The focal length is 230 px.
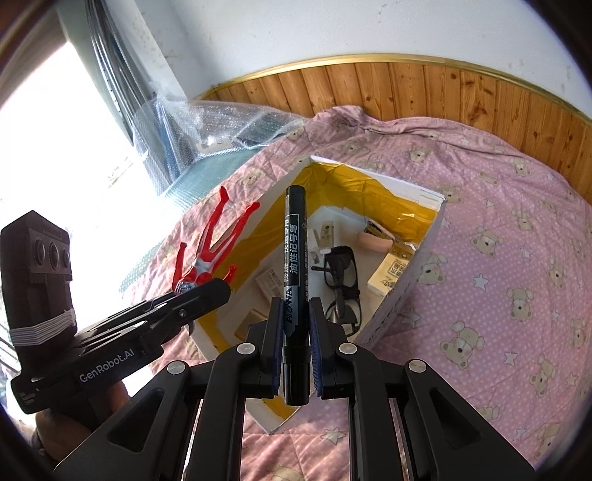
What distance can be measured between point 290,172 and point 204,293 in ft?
0.839

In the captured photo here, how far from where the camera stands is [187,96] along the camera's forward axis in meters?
0.720

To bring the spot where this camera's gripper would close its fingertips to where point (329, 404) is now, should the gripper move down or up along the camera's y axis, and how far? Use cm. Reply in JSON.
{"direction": "down", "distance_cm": 16.5}

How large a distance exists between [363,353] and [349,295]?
0.238m

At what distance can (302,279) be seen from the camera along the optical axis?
126 millimetres

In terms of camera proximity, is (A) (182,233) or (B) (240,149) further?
(B) (240,149)

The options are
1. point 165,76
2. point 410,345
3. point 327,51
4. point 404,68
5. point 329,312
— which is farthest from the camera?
point 165,76

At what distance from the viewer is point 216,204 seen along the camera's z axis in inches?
21.16

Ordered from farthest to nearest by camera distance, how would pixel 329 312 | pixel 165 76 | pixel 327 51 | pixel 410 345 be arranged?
pixel 165 76 → pixel 327 51 → pixel 329 312 → pixel 410 345

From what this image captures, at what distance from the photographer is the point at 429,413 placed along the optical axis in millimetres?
42

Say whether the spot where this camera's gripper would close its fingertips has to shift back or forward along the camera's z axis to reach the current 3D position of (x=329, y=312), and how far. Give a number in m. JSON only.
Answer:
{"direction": "forward", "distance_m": 0.182}

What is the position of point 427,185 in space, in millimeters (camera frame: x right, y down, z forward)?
(276, -123, 400)

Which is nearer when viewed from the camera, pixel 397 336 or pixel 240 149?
pixel 397 336

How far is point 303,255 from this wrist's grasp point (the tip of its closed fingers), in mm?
31

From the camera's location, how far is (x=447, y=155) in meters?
0.415

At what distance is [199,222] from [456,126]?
27.29 inches

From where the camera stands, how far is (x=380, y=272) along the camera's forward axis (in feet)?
0.987

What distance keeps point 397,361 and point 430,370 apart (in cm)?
22.5

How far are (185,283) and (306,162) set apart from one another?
28.2 centimetres

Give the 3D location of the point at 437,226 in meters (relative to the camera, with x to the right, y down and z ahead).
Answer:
(0.178, -0.023, 0.239)

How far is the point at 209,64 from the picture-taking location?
686 millimetres

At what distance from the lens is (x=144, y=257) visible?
543 mm

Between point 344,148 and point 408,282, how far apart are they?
0.419m

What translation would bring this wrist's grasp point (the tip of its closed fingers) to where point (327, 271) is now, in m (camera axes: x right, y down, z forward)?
(0.050, 0.003, 0.213)

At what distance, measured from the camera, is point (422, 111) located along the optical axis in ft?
1.458

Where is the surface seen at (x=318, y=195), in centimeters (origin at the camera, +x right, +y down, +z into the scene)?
(4.7, -9.2, 41.3)

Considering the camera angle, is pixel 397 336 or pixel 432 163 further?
pixel 432 163
